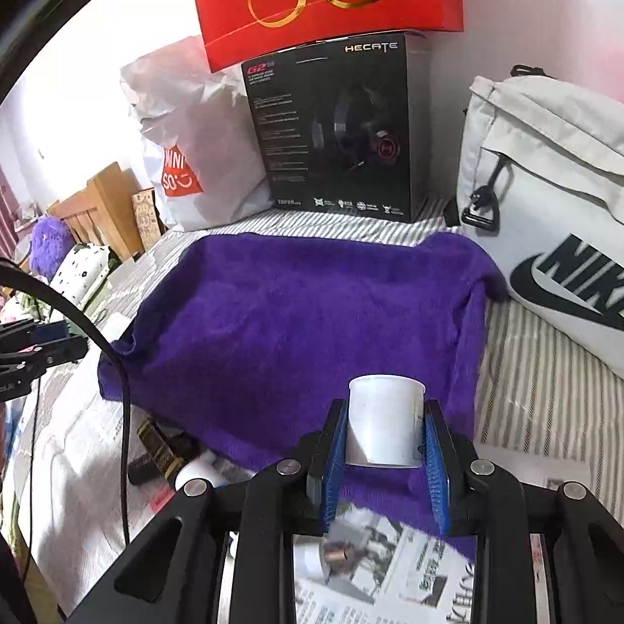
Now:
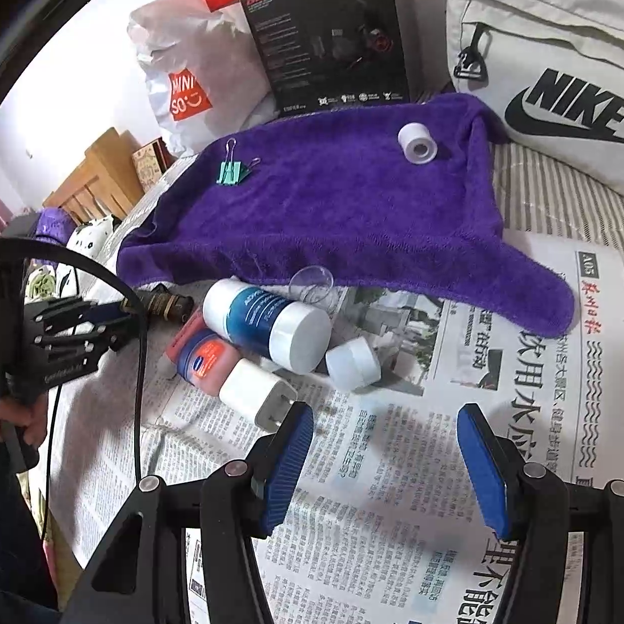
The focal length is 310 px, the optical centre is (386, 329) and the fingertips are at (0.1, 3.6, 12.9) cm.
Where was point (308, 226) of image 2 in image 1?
[284, 404]
